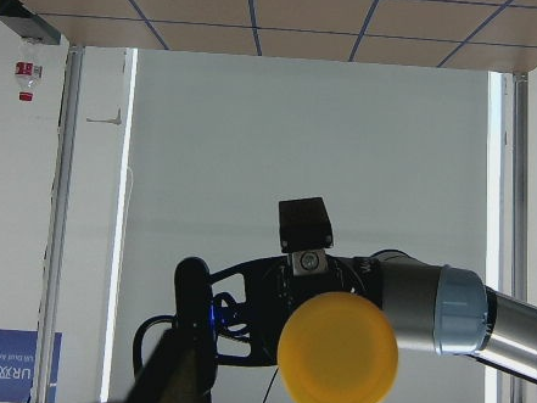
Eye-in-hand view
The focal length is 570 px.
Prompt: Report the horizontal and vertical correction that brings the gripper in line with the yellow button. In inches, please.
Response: Jog 0.3 inches to the left and 0.6 inches down.

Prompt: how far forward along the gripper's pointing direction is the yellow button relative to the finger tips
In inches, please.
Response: Looks like 0.9 inches.

